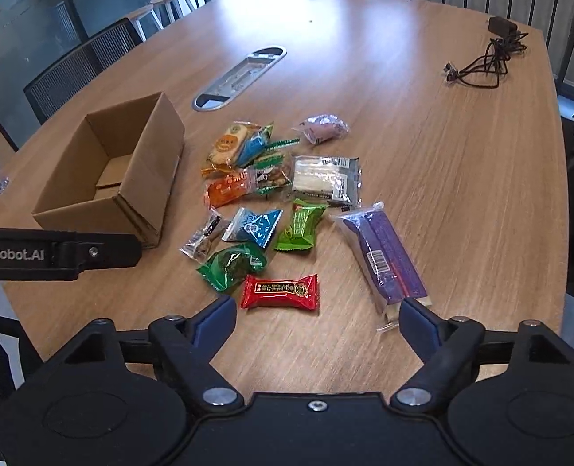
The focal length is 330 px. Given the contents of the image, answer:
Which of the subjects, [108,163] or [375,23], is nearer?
[108,163]

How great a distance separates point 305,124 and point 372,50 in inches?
11.68

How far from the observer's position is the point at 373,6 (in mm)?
737

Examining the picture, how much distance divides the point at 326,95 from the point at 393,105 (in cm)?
11.2

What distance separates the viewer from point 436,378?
6.2cm

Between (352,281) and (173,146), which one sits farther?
(173,146)

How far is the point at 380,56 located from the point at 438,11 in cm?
36.2

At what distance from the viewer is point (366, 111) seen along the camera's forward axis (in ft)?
1.509

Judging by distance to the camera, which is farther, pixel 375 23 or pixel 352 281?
pixel 375 23

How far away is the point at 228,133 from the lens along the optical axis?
449 mm

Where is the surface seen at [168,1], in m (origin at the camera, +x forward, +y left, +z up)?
(1.721, 0.839, 1.535)

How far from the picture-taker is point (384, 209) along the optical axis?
35.5 centimetres

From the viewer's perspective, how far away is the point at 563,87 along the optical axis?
1187 mm

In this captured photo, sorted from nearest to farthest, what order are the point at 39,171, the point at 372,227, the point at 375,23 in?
the point at 372,227, the point at 39,171, the point at 375,23

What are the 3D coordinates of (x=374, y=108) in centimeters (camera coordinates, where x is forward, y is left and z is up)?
(46.2, -13.0, 18.8)

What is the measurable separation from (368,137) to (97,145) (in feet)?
1.400

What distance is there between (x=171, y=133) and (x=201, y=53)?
1.400 feet

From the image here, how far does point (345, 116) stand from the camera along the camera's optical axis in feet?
1.516

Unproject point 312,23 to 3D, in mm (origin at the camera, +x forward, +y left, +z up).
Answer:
(708, -53, 524)

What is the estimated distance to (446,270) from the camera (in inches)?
11.82

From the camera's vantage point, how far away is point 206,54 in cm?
70.3

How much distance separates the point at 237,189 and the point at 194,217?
0.067m

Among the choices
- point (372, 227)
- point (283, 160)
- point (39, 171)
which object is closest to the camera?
point (372, 227)
